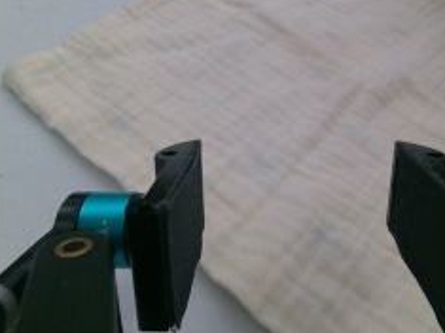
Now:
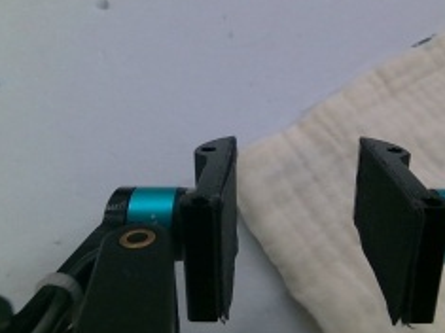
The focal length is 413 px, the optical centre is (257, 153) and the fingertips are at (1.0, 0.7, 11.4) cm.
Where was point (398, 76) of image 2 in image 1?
[139, 8]
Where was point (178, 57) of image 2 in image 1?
out of view
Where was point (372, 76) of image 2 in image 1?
[119, 11]
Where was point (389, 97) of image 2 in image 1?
[131, 21]
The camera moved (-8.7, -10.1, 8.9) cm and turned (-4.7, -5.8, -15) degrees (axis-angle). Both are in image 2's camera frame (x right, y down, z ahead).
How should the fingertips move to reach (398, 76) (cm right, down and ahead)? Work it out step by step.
Same point in image 1: (139, 8)
Lens distortion: small
Without the rotation = (139, 8) rotated by (4.7, 5.8, 15) degrees = (226, -49)
Parallax in x = 226 - 398 = -172 px
Pixels from centre = 226 - 257 = -31 px
Depth = (focal length * move right - pixels from centre * move ahead) / parallax = (413 * (-8.7) - (-31) * 8.9) / (-172) = (-3593.1 - (-275.9)) / (-172) = -3317.2 / (-172) = 19.3 cm
Right of the camera = (x - centre x) * depth / focal length = (398 - 257) * 19.3 / 413 = 6.6 cm
Down from the camera = (y - centre y) * depth / focal length = (76 - 153) * 19.3 / 413 = -3.6 cm
From the fingertips = (right, down, depth) - fingertips = (6.6, -3.6, 19.3) - (1.0, 0.7, 11.4) = (5.6, -4.3, 7.9) cm
Would the fingertips close on that exact spot? no
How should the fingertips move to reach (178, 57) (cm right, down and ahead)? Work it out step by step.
Same point in image 1: out of view, so can't triangulate
Depth by eye ~ 17.5 cm
Right of the camera = (x - centre x) * depth / focal length = (178 - 257) * 17.5 / 413 = -3.3 cm
Down from the camera = (y - centre y) * depth / focal length = (57 - 153) * 17.5 / 413 = -4.1 cm
From the fingertips = (right, down, depth) - fingertips = (-3.3, -4.1, 17.5) - (1.0, 0.7, 11.4) = (-4.3, -4.8, 6.1) cm
Would the fingertips close on that exact spot? no
